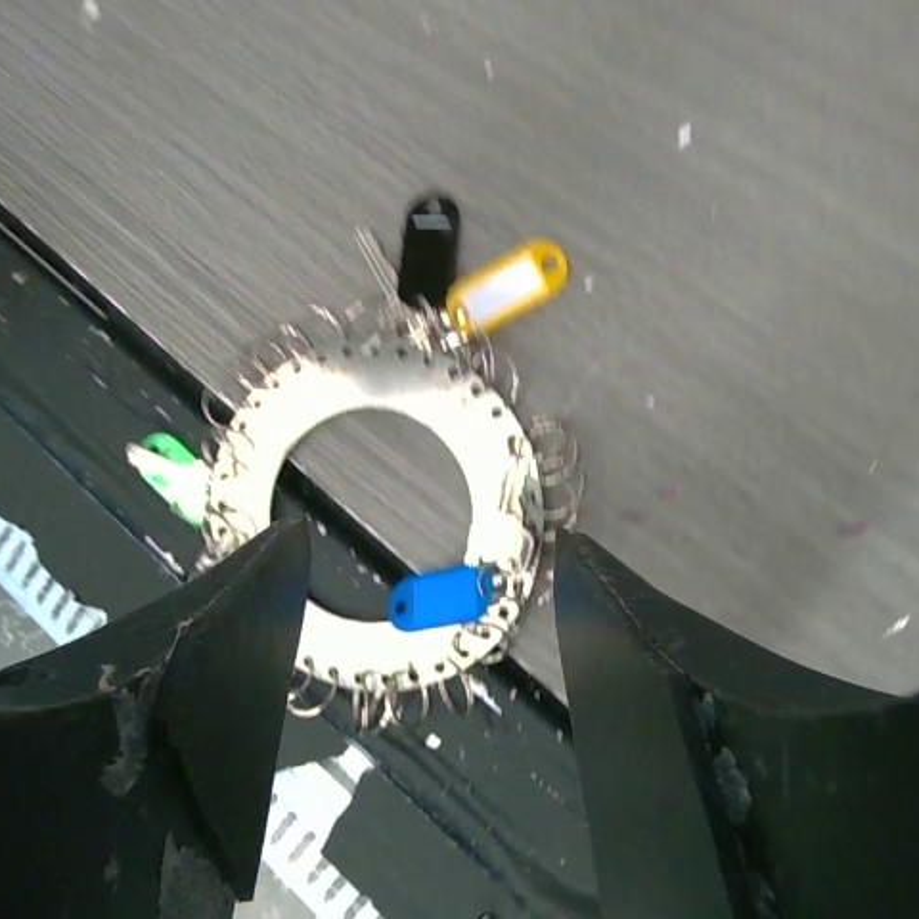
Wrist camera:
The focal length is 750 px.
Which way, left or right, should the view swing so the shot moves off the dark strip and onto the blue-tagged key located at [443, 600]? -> right
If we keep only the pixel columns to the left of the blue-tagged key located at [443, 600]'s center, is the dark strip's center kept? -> yes
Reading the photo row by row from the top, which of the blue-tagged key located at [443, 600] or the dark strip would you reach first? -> the dark strip
